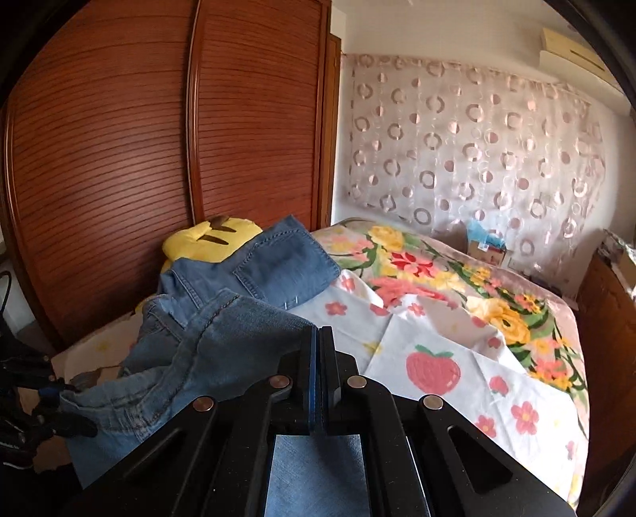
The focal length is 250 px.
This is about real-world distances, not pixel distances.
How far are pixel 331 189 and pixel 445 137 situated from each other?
1056 mm

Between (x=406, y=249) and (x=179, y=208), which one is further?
(x=406, y=249)

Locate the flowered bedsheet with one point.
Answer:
(437, 358)

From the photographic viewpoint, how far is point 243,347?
141 mm

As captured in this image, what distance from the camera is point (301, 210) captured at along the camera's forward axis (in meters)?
1.15

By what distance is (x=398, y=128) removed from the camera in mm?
1636

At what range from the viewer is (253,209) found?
90.5 cm

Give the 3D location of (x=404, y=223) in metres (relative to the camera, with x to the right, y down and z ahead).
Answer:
(0.751, -0.428, 1.981)

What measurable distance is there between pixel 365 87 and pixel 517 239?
5.785 feet

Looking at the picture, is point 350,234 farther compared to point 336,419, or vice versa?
point 350,234

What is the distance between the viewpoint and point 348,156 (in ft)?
6.65

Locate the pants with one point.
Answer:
[238,330]

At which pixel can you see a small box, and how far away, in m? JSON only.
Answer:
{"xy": [484, 247], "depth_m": 1.429}

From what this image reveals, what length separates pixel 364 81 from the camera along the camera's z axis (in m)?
1.58

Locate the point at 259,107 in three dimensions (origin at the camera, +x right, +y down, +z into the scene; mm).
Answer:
(-216, -612, 728)

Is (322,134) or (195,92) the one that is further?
(322,134)

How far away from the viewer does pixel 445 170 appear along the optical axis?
1.58m

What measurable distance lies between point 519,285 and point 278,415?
1386 millimetres

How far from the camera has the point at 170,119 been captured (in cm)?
50.1

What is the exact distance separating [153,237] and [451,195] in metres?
1.93

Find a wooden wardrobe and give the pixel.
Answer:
(119, 158)
